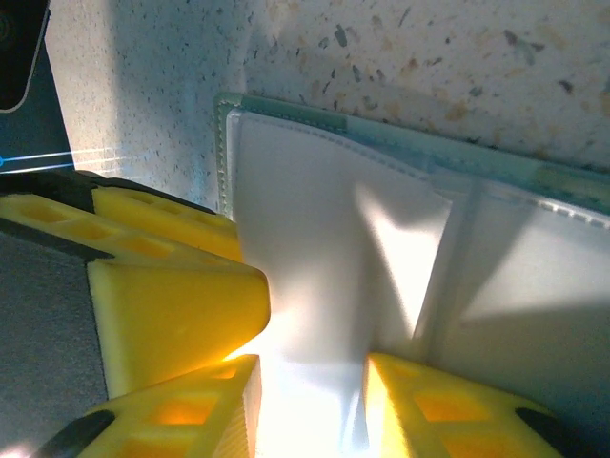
[request] Depth difference? the surface at column 33, row 16 vs. the surface at column 379, row 55. Give it in centimeters. Leave out the unit.
[reply] 3
[request] Could you figure out which of the holder located at column 315, row 190 and the surface at column 58, row 126 is farther away?
[reply] surface at column 58, row 126
[request] Is the surface at column 473, row 105 nearer than 3 centimetres to the camera or not? Answer yes or no.
[reply] no
[request] What's the spatial distance between the surface at column 407, row 405 and the surface at column 473, row 105? Give it in centimeters. Leave out the unit.
[reply] 5
[request] Measure the straight-line distance from the holder located at column 315, row 190 to the surface at column 151, row 129. Give it in centimeters. Leave out the unit.
[reply] 15
[request] what is distance of the surface at column 151, row 129 to the camera
Give it in centimeters. Leave out the unit.
[reply] 21
[request] I need to know which of the surface at column 407, row 405 and the surface at column 176, row 230 is farther from the camera.
[reply] surface at column 176, row 230
[request] Find the distance between the surface at column 58, row 126 and the surface at column 176, row 230. Give it in centimeters. Leave out the unit.
[reply] 56
